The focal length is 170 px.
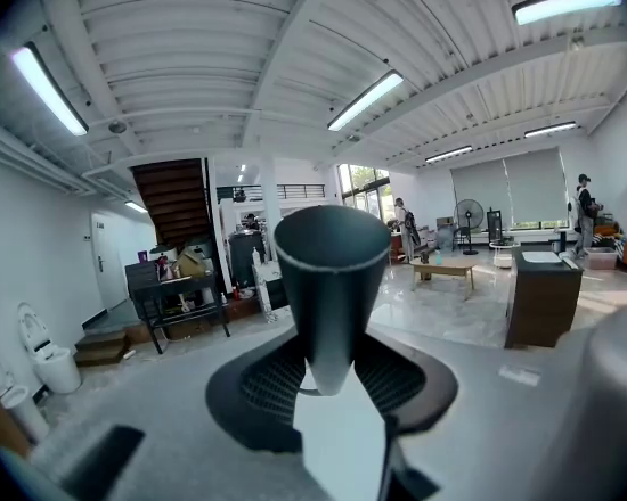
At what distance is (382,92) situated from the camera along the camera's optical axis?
1.30 m

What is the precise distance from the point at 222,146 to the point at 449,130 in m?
4.32

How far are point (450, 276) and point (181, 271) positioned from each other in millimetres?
4410

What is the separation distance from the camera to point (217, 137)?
2218 mm

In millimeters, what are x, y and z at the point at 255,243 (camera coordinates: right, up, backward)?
(-979, 122, -2851)

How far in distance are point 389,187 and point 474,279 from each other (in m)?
4.57

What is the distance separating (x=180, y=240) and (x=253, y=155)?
257.5cm

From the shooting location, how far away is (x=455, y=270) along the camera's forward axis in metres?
1.83

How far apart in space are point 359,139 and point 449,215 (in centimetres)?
412.1

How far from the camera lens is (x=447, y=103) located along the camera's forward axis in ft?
5.38

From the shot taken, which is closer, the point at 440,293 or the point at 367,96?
the point at 367,96

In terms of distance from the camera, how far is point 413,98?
162.6cm

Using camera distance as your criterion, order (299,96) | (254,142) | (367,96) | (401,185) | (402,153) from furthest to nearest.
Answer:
(401,185)
(402,153)
(254,142)
(299,96)
(367,96)

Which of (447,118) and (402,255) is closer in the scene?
(447,118)

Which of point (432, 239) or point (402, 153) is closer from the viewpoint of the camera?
point (402, 153)

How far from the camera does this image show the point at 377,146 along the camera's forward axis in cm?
335.4

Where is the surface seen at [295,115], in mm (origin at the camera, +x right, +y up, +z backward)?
(-281, 1966, -2096)

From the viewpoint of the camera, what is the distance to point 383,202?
6082 mm

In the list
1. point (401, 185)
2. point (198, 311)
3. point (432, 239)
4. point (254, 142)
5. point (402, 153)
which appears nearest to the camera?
point (198, 311)

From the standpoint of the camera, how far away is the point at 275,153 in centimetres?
275.7

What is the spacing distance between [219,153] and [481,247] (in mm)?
6785

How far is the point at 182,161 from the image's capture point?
2353mm

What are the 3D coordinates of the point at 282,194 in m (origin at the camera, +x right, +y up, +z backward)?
(-1.417, 2.519, -7.394)
